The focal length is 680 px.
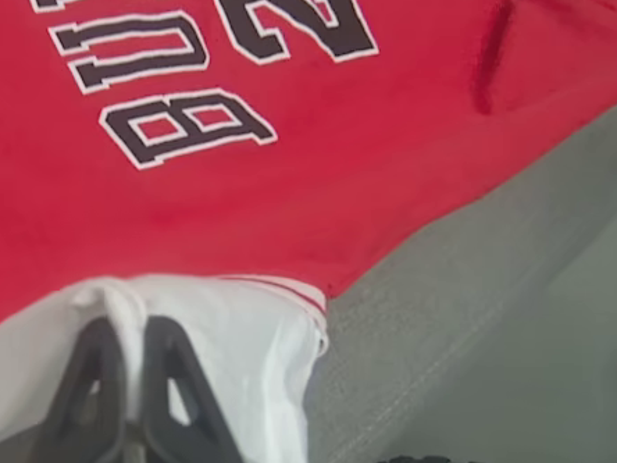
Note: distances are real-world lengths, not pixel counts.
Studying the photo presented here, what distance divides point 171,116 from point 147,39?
30mm

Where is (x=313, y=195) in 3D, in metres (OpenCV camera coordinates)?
(0.001, -0.014, 0.276)

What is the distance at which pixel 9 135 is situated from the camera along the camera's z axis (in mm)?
209

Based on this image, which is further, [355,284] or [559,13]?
[559,13]

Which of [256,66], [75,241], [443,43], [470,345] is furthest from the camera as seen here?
[443,43]

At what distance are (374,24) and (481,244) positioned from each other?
112 mm

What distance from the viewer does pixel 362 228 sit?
0.930 feet

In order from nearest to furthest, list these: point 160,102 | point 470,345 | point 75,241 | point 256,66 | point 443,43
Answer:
point 75,241
point 160,102
point 256,66
point 470,345
point 443,43

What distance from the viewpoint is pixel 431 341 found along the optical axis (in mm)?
302

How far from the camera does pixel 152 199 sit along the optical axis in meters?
0.234

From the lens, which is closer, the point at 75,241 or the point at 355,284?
the point at 75,241

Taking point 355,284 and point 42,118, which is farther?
point 355,284

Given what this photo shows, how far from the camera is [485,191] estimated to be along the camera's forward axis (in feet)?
1.128

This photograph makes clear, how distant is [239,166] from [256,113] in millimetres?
26

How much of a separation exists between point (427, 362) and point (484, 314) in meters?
0.044

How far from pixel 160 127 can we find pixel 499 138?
17.3 centimetres

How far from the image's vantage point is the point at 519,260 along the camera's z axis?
13.90 inches

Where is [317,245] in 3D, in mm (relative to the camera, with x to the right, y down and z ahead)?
(3, 5, 268)

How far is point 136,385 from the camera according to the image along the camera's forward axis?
0.087 m

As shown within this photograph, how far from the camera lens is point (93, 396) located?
3.36 inches

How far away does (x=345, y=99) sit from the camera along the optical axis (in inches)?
12.05

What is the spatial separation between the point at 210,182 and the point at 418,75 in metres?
0.135

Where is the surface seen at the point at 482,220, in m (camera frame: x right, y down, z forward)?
(0.079, -0.004, 0.345)
